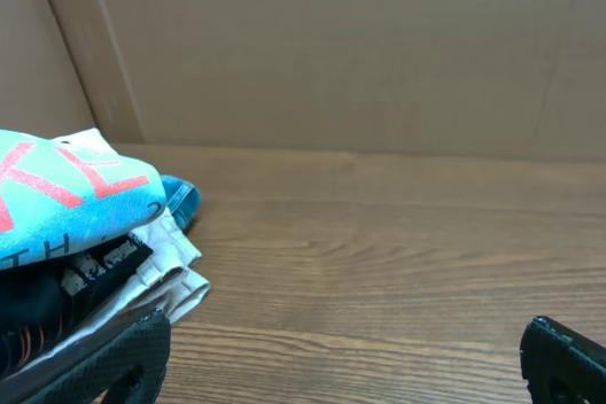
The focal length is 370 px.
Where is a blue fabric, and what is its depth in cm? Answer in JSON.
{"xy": [183, 193], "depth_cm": 40.3}
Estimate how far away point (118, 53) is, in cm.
59.0
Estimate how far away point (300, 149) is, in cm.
63.4
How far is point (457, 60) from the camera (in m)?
0.536
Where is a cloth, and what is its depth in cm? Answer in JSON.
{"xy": [68, 195], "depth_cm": 19.8}
